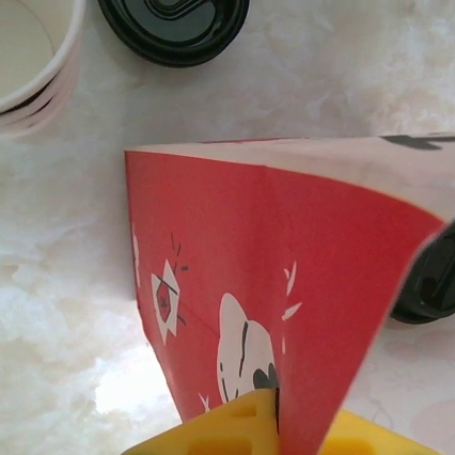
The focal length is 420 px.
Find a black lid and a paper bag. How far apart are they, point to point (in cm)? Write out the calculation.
Black lid: pixel (172, 32), depth ≈ 26.3 cm
Paper bag: pixel (333, 245), depth ≈ 5.9 cm
Offset in the image plane ≈ 15.9 cm
Depth offset = 26.3 − 5.9 = 20.4 cm
Distance = √(offset in the image plane² + depth offset²) = √(15.9² + 20.4²) = 25.9 cm
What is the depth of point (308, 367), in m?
0.067
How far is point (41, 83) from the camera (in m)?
0.123
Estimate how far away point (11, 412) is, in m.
0.276
